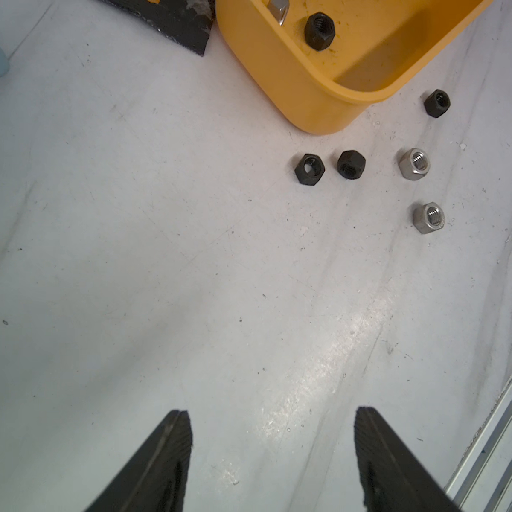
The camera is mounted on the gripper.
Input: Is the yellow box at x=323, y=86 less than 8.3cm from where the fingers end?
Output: no
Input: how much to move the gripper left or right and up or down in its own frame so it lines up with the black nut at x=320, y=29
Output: right: 5.2cm, up: 14.0cm
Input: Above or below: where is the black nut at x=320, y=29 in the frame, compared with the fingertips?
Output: above
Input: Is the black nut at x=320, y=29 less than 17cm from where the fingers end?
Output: no
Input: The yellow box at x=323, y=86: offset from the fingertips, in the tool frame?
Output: right: 3.9cm, up: 9.5cm, forward: 14.1cm
